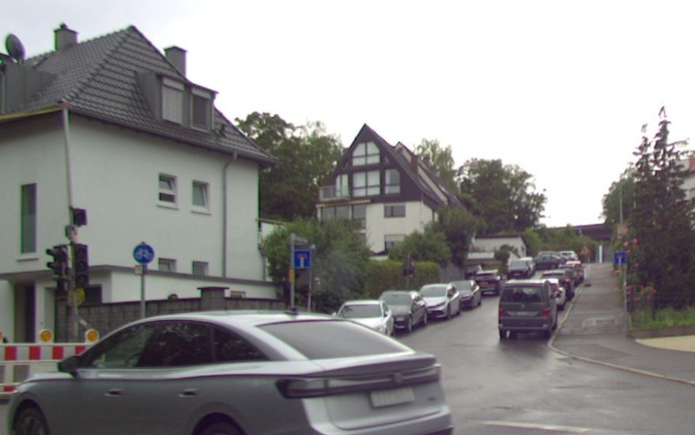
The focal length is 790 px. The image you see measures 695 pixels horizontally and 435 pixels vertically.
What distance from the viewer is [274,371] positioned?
226 inches

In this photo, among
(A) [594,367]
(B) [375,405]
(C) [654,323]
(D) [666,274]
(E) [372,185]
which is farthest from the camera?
(E) [372,185]

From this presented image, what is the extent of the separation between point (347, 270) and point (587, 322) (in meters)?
10.8

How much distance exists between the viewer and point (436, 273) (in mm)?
45605

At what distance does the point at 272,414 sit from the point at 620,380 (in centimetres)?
1153

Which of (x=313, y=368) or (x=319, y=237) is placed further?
(x=319, y=237)

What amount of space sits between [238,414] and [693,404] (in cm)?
792

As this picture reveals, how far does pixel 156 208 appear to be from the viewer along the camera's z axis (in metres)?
28.8

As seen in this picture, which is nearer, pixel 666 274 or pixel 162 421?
pixel 162 421

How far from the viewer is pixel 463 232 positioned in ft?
177

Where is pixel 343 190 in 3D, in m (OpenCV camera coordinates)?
(-0.10, -2.34, 72.67)

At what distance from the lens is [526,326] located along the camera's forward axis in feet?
86.5

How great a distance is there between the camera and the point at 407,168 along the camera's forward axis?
78.0 meters

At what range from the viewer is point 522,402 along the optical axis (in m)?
5.89

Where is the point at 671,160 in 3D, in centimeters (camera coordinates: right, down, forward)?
(1320, -234, 3094)

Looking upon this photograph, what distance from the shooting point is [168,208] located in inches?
1148

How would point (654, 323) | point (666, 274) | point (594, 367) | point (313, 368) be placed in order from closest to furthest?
point (313, 368), point (594, 367), point (654, 323), point (666, 274)

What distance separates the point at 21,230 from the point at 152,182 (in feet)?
14.0

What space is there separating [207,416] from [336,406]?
134 cm

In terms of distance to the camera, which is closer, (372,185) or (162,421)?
(162,421)

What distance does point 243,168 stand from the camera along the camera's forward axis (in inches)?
1266

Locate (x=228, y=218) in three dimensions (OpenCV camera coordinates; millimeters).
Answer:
(-4384, 120, 31223)

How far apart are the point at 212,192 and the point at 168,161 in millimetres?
2097
